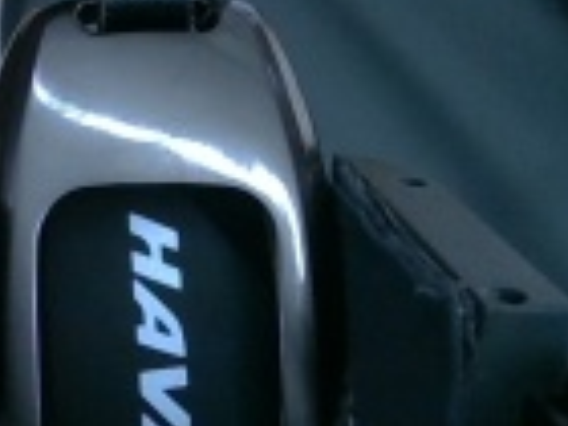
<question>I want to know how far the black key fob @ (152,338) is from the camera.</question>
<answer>around 8.6cm</answer>
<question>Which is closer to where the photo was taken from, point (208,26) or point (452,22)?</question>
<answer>point (208,26)</answer>
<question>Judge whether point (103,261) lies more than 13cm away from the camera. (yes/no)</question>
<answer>no</answer>
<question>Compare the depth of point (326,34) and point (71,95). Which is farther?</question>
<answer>point (326,34)</answer>
